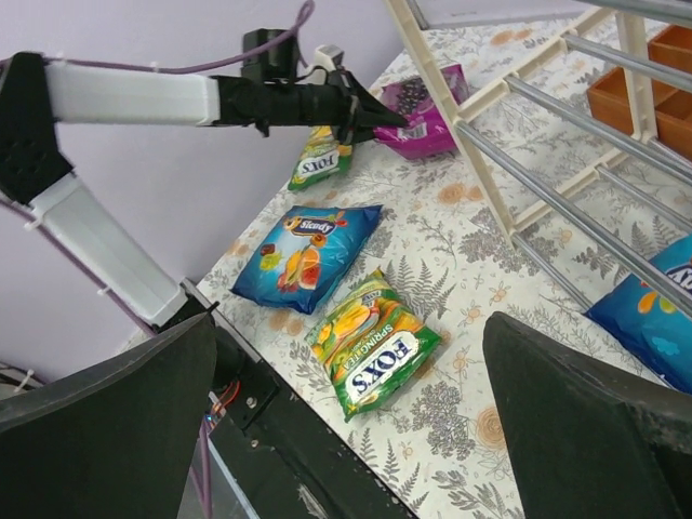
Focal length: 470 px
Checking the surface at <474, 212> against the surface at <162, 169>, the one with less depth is the surface at <474, 212>.
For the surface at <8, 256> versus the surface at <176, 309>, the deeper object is the surface at <8, 256>.
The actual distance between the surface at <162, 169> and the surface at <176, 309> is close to 360 mm.
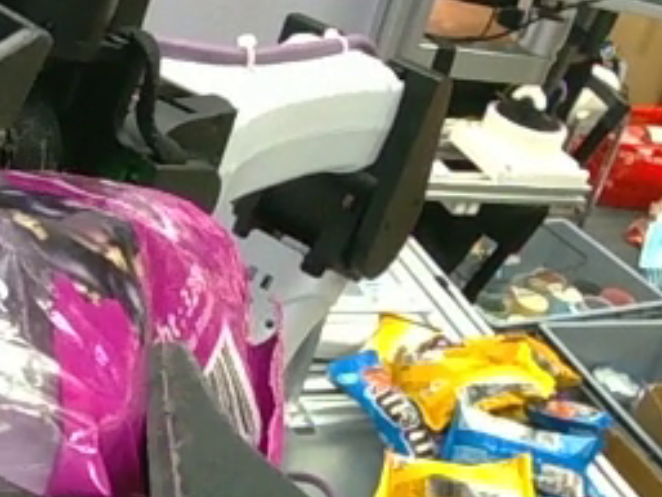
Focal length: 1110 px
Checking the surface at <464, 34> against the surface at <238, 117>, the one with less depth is the surface at <238, 117>.
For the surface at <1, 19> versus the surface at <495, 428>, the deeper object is the surface at <495, 428>.
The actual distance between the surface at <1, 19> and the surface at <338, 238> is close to 403 mm.
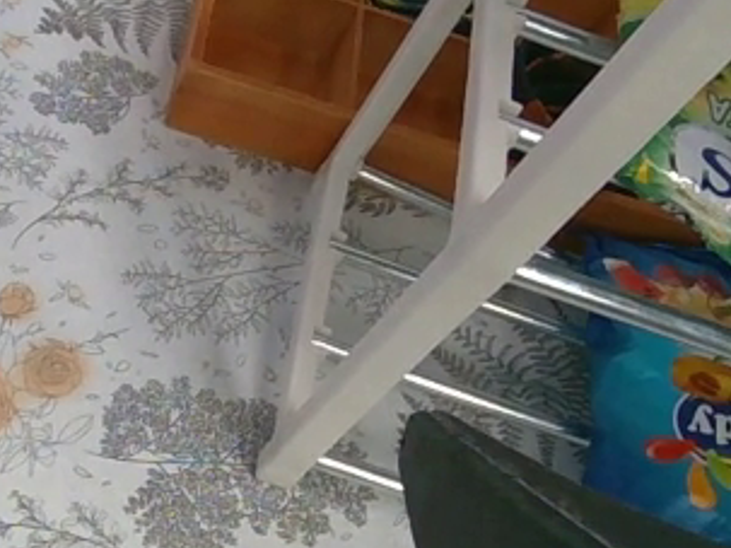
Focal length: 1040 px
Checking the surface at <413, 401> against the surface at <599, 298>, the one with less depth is the surface at <599, 298>.
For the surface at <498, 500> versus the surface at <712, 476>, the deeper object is the surface at <712, 476>.
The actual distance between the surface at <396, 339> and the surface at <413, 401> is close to 171 mm.
